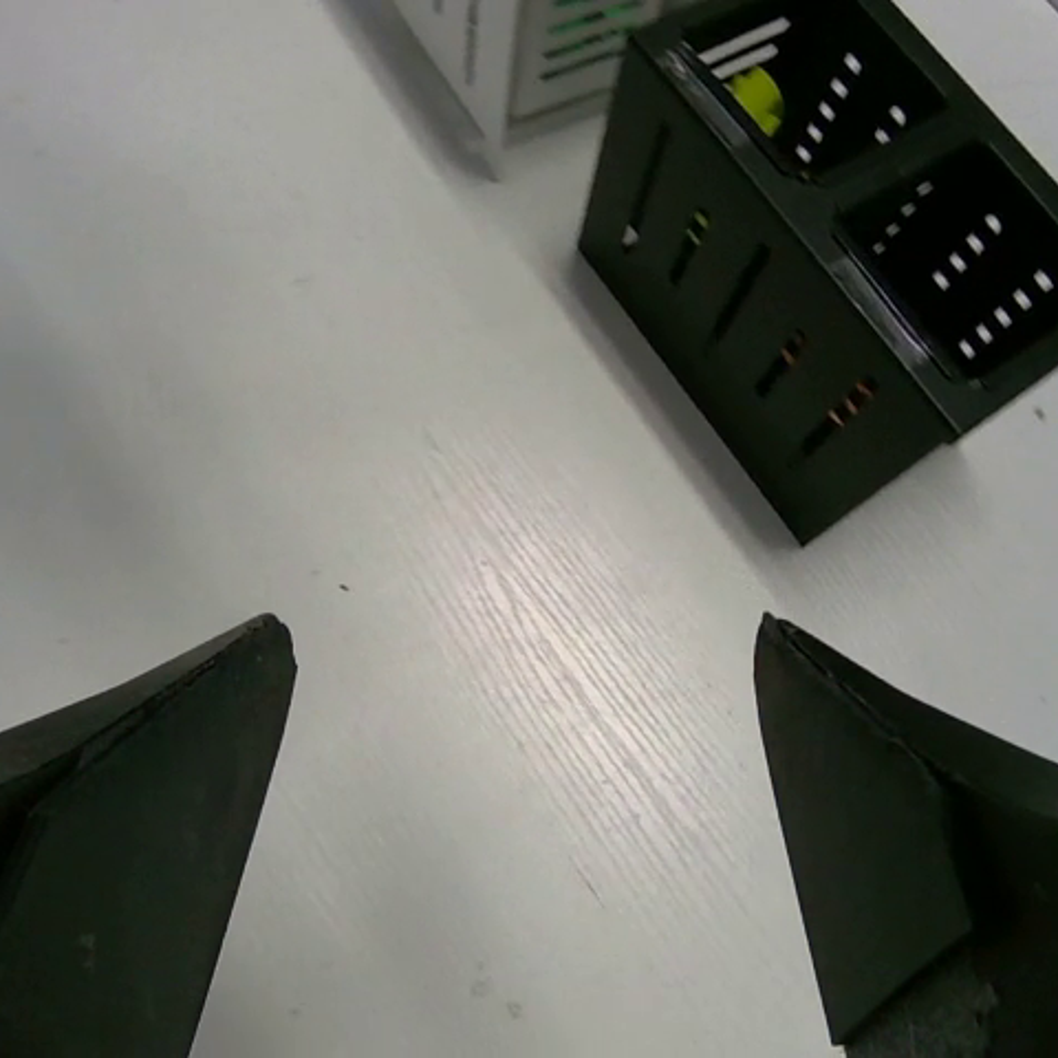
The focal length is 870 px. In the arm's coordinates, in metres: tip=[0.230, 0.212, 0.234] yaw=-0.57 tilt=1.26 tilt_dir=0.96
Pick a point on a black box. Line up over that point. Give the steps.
Black box: at (845, 254)
Spot straight below the gripper: (468, 772)
Offset right in the image ~ 0.116 m
Offset up in the image ~ 0.161 m
Image right, in the arm's axes = (cos(yaw), sin(yaw)) = (cos(-0.57), sin(-0.57)) = (0.842, -0.540)
Image up, in the arm's axes = (-sin(yaw), cos(yaw)) = (0.540, 0.842)
Move = offset right * image right + offset up * image up = 0.116 * (0.842, -0.540) + 0.161 * (0.540, 0.842) = (0.185, 0.073) m
Goal = tip + move = (0.230, 0.212) + (0.185, 0.073) = (0.415, 0.285) m
Length of the move = sqrt(0.185**2 + 0.073**2) = 0.199 m
Already lined up (within 0.02 m)? 0.199 >= 0.02, so no
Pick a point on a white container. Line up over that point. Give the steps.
White container: at (521, 60)
Spot straight below the gripper: (468, 772)
Offset right in the image ~ 0.006 m
Offset up in the image ~ 0.298 m
Image right, in the arm's axes = (cos(yaw), sin(yaw)) = (cos(-0.57), sin(-0.57)) = (0.842, -0.540)
Image up, in the arm's axes = (-sin(yaw), cos(yaw)) = (0.540, 0.842)
Move = offset right * image right + offset up * image up = 0.006 * (0.842, -0.540) + 0.298 * (0.540, 0.842) = (0.166, 0.248) m
Goal = tip + move = (0.230, 0.212) + (0.166, 0.248) = (0.396, 0.460) m
Length of the move = sqrt(0.166**2 + 0.248**2) = 0.298 m
Already lined up (within 0.02 m)? 0.298 >= 0.02, so no
